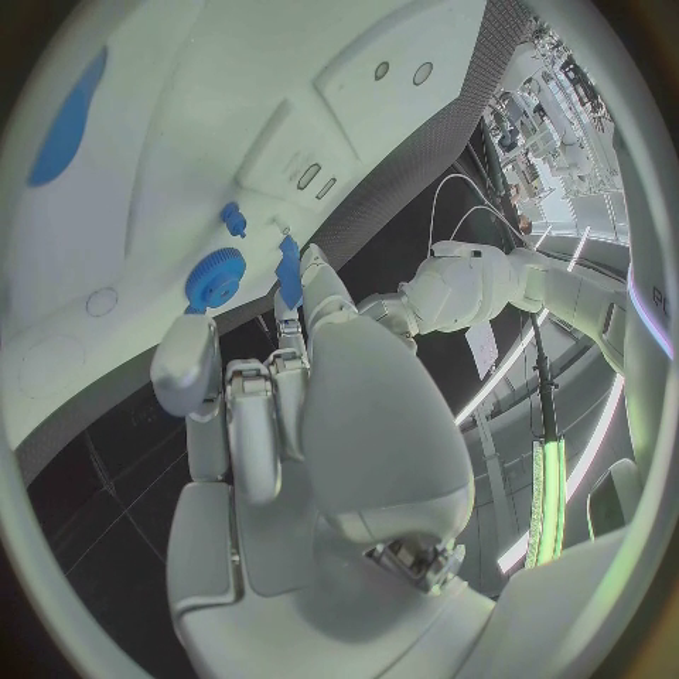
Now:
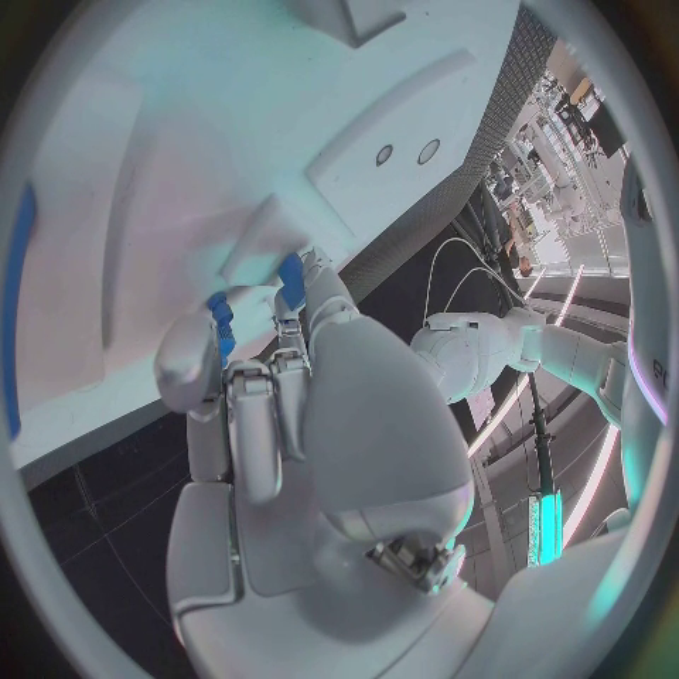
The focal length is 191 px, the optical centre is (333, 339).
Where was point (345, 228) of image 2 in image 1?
[349, 147]
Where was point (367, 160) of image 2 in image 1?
[366, 74]
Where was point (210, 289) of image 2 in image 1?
[224, 196]
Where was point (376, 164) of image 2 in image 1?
[375, 79]
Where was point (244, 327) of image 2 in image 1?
[254, 253]
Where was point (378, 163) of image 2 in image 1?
[376, 77]
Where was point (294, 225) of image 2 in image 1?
[303, 134]
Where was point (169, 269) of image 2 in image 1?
[189, 167]
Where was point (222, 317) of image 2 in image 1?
[236, 223]
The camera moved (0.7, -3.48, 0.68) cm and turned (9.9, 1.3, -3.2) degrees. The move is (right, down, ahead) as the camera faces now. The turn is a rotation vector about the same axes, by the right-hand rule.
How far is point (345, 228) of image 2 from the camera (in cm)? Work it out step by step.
Same point in image 1: (349, 147)
Lens distortion: too large to triangulate
Depth ≈ 15.1 cm
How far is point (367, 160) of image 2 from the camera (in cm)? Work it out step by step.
Same point in image 1: (366, 74)
Lens distortion: too large to triangulate
Depth ≈ 8.6 cm
